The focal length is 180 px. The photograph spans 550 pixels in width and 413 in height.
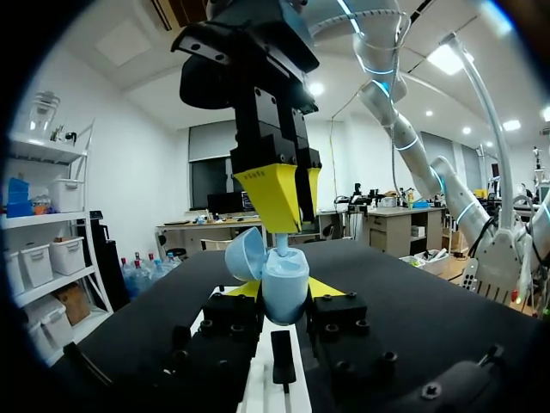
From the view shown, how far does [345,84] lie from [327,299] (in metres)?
2.64

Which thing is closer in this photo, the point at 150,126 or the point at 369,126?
the point at 150,126

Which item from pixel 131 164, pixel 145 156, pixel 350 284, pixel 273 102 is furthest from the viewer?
pixel 145 156

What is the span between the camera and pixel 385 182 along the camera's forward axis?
9.076ft

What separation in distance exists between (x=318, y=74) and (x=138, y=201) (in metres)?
2.78

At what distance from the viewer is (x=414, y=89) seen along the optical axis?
1.62 metres

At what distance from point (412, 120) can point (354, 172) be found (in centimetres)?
169.7

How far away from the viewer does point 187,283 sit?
382mm

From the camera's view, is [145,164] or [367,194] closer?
[145,164]

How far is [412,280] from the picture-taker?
29.6 centimetres

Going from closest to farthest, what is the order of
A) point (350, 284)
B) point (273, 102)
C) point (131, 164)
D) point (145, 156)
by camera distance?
1. point (273, 102)
2. point (350, 284)
3. point (131, 164)
4. point (145, 156)

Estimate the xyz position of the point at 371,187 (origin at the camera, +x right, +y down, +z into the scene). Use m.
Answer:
(1.472, -0.384, 2.760)

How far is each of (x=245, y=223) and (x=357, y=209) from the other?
1.41m

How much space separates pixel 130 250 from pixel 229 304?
2.35m

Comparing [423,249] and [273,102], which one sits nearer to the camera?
[273,102]

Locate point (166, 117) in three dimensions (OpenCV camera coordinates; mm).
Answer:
(-1884, -1489, 2178)

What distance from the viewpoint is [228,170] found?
2975mm

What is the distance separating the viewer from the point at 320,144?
9.520 feet

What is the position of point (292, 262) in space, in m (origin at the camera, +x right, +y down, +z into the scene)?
(0.005, 0.028, 0.092)

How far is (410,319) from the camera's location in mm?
182

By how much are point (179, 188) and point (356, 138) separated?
125.27 inches

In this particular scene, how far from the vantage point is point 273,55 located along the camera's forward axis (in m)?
0.07

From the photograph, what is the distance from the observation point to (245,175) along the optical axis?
0.08 m
